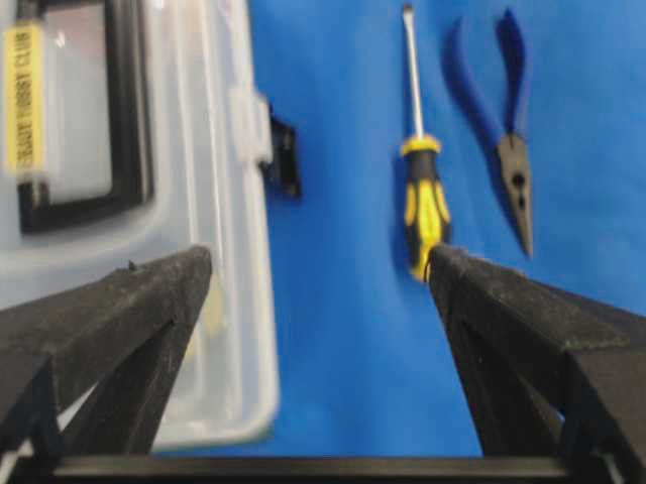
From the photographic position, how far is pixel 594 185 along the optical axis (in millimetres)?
384

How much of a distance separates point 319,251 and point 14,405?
0.312m

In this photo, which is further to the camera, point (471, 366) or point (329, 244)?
point (329, 244)

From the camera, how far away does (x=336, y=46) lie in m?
0.416

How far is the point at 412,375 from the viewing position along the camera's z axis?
381mm

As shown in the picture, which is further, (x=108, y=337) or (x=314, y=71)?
(x=314, y=71)

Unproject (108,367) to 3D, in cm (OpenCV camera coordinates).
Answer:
(-3.4, 2.2, 10.8)

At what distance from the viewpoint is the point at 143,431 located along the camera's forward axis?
0.127 meters

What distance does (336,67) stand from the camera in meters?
0.414

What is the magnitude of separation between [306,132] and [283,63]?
50 mm

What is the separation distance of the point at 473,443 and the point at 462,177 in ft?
0.518

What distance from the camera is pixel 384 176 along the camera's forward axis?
0.400 metres

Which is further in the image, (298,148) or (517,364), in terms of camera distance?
(298,148)

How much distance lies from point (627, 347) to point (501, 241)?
0.988 feet

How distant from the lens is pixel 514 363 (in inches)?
4.31

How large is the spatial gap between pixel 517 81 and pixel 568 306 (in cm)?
32.0

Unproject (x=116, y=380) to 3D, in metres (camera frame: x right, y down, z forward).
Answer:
(-0.041, 0.030, 0.134)

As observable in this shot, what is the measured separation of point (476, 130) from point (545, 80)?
0.173 ft

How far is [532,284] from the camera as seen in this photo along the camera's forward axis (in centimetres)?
12.4

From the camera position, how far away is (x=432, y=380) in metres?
0.379

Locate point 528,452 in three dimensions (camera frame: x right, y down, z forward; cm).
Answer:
(4.1, 4.0, 12.0)
